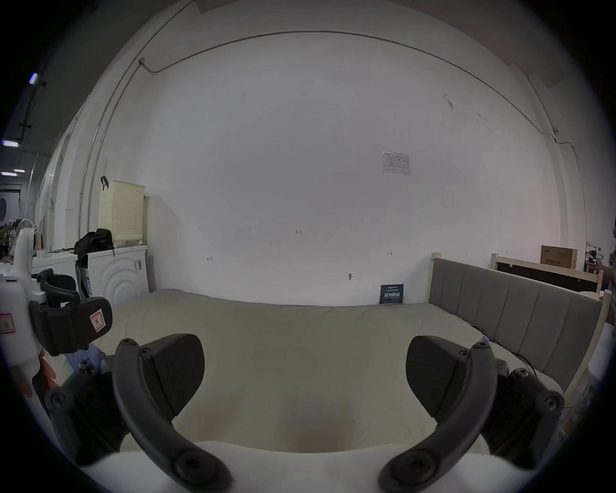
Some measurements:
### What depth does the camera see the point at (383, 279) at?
45.1 inches

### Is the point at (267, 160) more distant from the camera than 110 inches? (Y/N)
N

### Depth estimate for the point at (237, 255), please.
45.5 inches

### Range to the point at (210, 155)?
43.8 inches

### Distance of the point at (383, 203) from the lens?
44.1 inches

